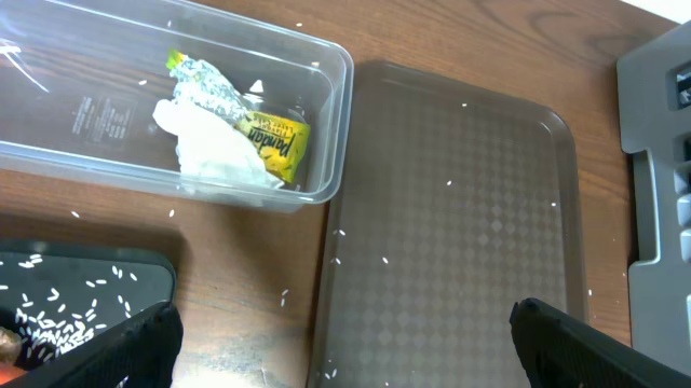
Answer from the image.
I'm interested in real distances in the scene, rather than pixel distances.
Query: How far is the point at (x=658, y=243) to the point at (x=321, y=120)? A rough figure will do.
Result: About 413 mm apart.
Query: If I'm looking through this camera, how far away is the point at (x=216, y=313)? A rough figure will do.
Result: The point at (x=216, y=313) sits about 294 mm away.
Query: what is distance between the point at (x=671, y=85) and the point at (x=216, y=313)
A rough figure will do.
Result: Somewhere around 590 mm.
Query: How far off is the point at (x=626, y=221) from whoever took this picture? A rough figure will do.
Result: 445 mm or so.
